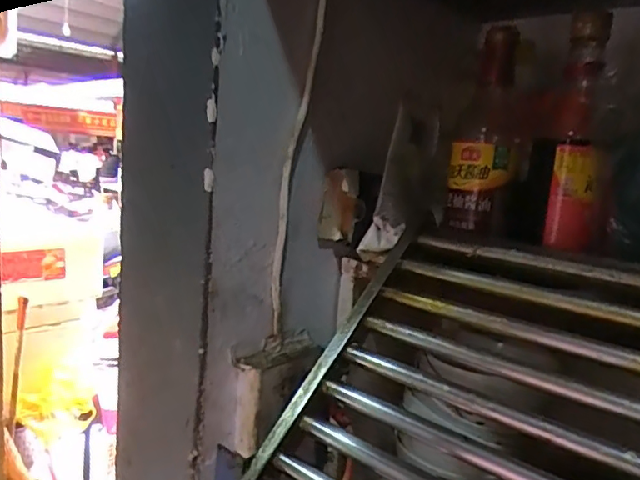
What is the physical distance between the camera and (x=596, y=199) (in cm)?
43.3

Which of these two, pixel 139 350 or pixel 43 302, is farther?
pixel 43 302

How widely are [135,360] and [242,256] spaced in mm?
152

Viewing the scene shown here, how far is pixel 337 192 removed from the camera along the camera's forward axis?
508mm

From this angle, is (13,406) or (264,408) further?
(13,406)

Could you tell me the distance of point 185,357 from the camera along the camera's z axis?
0.458m

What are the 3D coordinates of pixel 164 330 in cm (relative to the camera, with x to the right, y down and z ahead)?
(-13.7, 8.0, 46.6)

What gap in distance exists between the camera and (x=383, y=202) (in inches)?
20.11

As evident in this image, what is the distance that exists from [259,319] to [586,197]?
302 millimetres

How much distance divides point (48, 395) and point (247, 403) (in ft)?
5.498

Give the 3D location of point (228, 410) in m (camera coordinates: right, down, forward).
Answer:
(-0.082, 0.153, 0.474)

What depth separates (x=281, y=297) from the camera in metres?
0.504

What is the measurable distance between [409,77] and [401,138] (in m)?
0.220

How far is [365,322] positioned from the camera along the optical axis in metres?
0.454

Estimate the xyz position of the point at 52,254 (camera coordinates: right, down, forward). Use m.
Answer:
(-0.956, 0.052, 1.888)

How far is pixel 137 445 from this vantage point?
1.678ft

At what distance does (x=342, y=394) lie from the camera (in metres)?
0.421

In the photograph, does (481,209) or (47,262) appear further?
(47,262)

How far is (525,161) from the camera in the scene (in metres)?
0.482

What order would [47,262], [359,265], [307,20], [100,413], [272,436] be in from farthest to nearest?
[100,413], [47,262], [359,265], [307,20], [272,436]

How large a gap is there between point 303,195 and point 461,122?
17.2 centimetres

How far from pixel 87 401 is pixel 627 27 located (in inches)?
80.03

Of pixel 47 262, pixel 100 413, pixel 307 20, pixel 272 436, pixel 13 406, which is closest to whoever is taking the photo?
pixel 272 436
